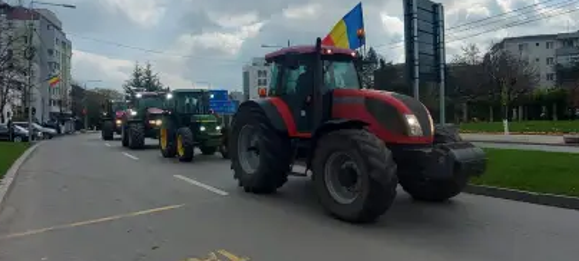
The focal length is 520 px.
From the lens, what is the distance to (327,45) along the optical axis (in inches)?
339

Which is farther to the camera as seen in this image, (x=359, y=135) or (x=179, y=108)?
(x=179, y=108)

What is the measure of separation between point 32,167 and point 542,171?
14025 millimetres

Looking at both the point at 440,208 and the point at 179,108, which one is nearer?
the point at 440,208

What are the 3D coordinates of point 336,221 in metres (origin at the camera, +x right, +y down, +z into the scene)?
(0.64, 1.24, 7.15)

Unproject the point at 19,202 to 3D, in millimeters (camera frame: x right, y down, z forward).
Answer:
(-4859, 1301, 9638)

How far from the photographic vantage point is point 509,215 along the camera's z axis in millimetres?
7588

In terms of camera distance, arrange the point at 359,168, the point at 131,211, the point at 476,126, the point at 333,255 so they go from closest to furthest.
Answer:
the point at 333,255, the point at 359,168, the point at 131,211, the point at 476,126

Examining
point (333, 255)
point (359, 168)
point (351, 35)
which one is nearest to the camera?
point (333, 255)

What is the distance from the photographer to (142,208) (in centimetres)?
859

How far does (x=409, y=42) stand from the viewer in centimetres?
1520

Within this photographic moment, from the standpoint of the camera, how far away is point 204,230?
692 centimetres

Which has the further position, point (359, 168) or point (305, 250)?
point (359, 168)

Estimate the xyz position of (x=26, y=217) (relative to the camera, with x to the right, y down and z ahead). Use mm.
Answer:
(-4061, 1339, 8275)

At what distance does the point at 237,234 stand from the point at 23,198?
221 inches

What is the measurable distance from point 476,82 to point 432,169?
56787 millimetres

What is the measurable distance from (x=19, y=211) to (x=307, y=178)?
5.26m

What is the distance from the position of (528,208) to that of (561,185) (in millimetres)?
1393

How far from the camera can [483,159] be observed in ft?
23.8

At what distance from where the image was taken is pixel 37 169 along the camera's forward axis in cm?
1517

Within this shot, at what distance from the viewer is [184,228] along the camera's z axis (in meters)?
7.03

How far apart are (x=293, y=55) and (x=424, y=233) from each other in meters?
3.79

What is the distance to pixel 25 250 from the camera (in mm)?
6282
